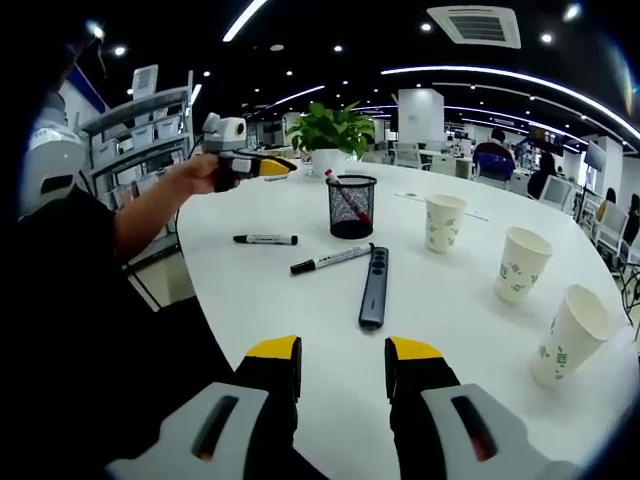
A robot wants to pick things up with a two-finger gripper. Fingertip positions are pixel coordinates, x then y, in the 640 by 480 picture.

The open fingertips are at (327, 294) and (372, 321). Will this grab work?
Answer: No

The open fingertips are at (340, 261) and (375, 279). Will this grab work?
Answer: No

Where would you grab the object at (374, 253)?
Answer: [[359, 275], [395, 276]]

